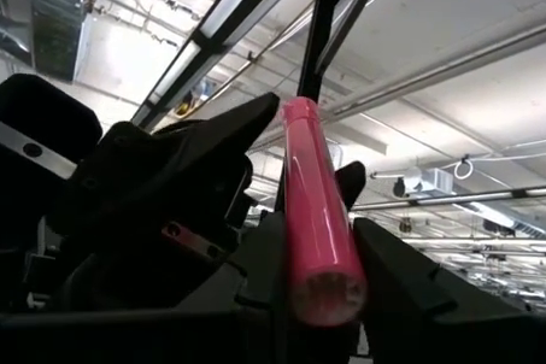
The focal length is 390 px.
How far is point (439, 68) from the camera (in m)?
2.672
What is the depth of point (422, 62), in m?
2.852
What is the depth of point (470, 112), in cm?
345.0
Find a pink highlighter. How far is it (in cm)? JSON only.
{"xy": [328, 283], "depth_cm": 8.6}
